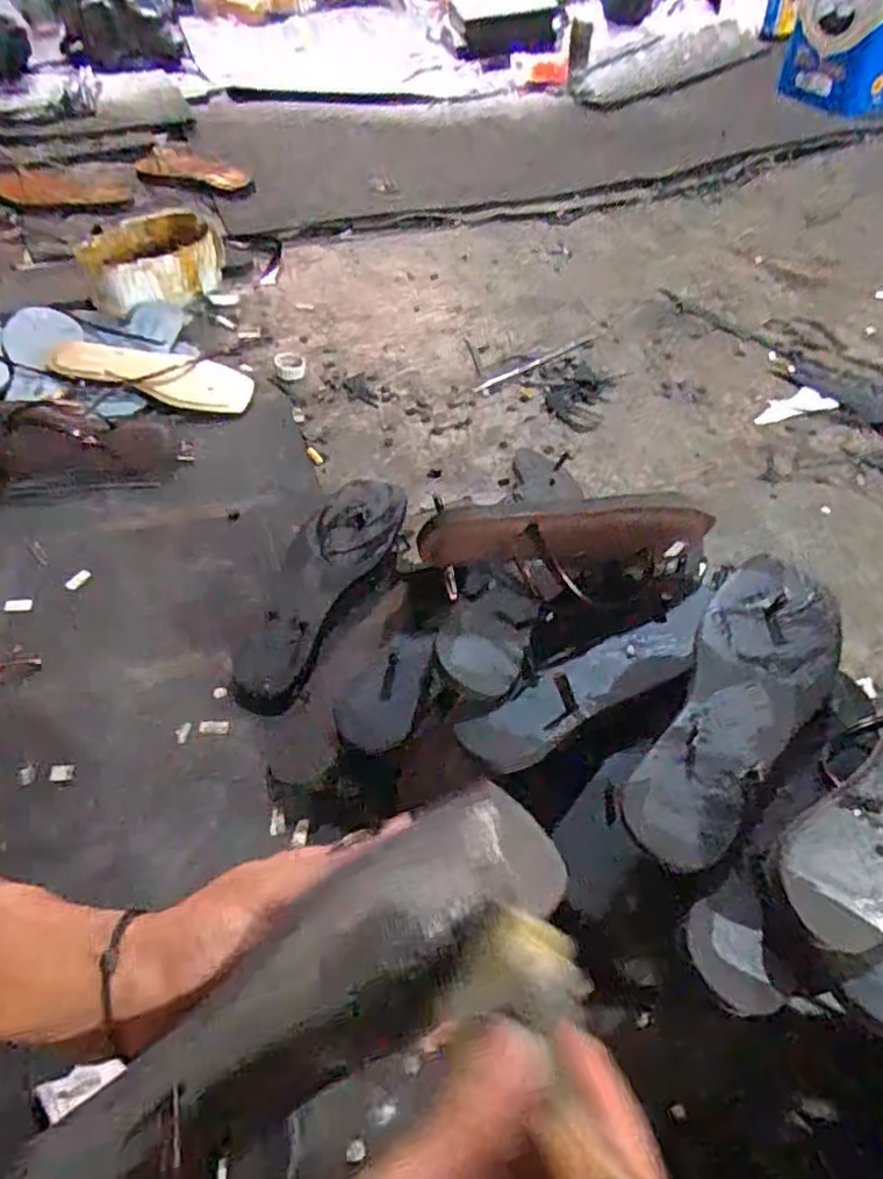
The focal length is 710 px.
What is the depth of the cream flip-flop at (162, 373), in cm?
93.9
